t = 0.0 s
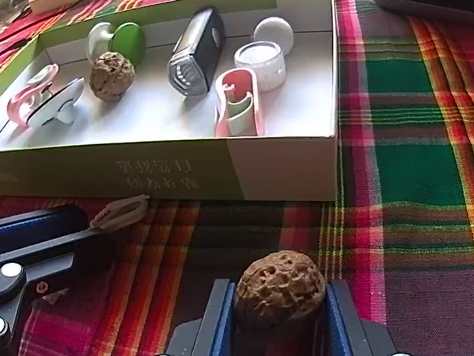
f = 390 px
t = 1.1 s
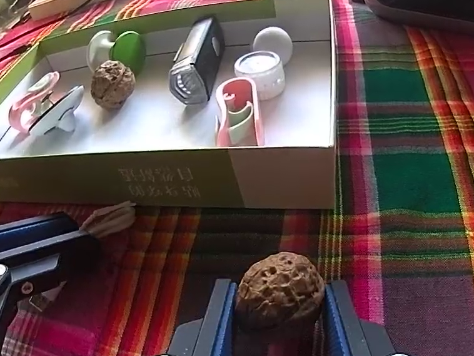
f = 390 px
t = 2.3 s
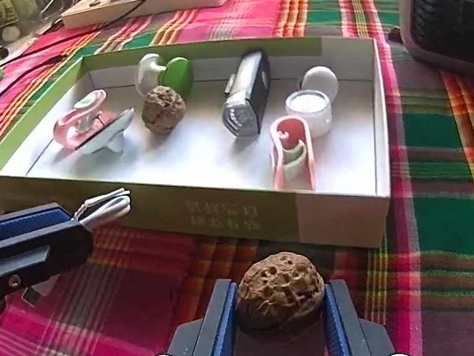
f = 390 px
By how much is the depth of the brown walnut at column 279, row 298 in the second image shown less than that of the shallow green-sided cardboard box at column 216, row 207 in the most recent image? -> 6.2 centimetres.
